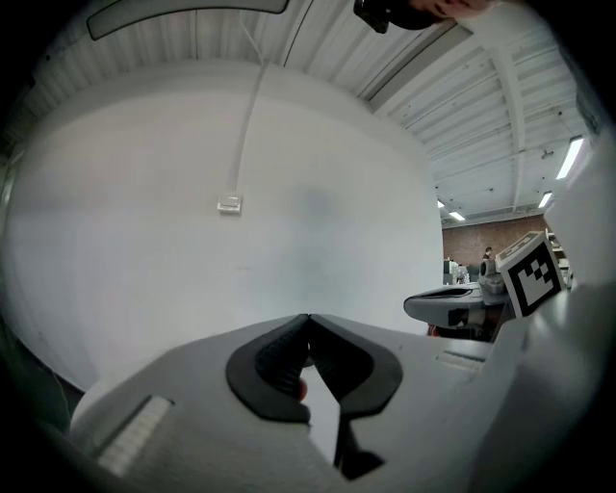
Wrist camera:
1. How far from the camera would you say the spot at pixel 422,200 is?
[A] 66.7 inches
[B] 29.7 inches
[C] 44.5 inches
[C] 44.5 inches
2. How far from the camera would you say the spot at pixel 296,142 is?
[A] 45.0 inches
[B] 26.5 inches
[B] 26.5 inches
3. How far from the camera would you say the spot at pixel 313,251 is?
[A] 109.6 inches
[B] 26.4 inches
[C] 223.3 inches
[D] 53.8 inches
[B] 26.4 inches
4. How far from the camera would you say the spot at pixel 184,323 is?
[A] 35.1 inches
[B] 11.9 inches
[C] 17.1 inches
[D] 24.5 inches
[C] 17.1 inches
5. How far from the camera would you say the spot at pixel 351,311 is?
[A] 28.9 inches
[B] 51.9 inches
[A] 28.9 inches
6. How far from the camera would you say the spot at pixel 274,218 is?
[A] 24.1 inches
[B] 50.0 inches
[A] 24.1 inches
